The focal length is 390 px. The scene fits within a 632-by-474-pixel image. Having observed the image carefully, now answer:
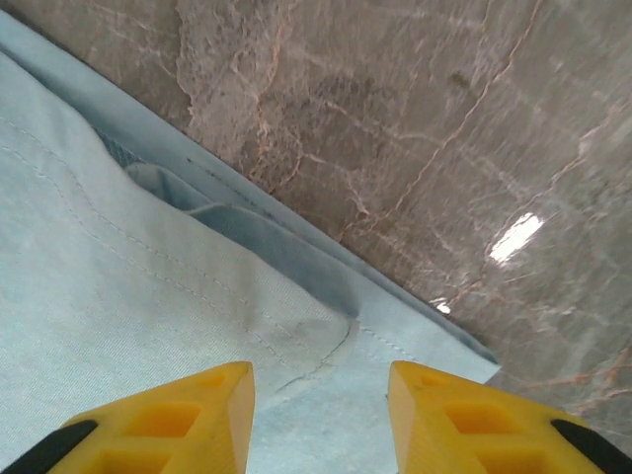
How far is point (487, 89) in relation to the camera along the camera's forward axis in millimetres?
102

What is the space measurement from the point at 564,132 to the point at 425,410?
8.5 centimetres

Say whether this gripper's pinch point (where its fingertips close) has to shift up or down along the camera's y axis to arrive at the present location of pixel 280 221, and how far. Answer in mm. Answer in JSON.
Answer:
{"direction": "up", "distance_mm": 39}

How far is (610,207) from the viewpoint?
0.110 m

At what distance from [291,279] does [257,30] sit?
69 millimetres

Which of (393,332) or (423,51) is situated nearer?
(423,51)

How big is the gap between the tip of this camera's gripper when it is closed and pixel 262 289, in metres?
0.031

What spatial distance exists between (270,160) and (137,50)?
0.045 m

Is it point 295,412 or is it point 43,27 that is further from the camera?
point 295,412

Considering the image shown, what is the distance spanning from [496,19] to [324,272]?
3.21 inches

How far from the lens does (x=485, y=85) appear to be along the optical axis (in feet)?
0.335

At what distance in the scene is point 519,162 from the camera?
0.352 feet

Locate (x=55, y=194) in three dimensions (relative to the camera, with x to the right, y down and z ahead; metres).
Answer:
(-0.074, -0.011, 0.107)

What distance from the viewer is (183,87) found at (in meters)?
0.104

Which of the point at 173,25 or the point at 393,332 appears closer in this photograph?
the point at 173,25

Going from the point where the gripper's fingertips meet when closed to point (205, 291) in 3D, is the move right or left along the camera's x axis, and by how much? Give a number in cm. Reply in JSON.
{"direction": "left", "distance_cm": 3.3}

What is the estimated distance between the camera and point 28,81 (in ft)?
0.330

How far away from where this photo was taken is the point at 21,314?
4.65 inches

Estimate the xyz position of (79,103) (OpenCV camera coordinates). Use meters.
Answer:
(-0.066, -0.036, 0.105)

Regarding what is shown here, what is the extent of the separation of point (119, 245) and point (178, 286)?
2.0cm

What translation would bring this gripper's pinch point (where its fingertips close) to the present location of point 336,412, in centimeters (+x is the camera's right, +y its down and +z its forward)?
(0.5, 2.6, 3.8)

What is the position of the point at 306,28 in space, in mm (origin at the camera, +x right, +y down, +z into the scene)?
(-3, -53, 99)

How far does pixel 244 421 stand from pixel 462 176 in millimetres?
84

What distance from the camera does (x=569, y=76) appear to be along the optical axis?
10.1 cm

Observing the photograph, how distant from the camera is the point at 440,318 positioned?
4.77 inches
